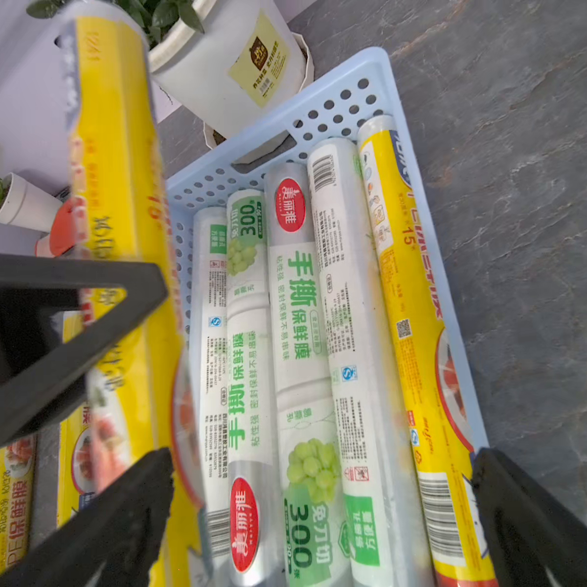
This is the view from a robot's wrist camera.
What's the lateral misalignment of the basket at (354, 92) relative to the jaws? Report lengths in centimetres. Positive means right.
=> 2.5
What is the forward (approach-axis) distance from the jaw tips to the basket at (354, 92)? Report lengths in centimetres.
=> 22.5
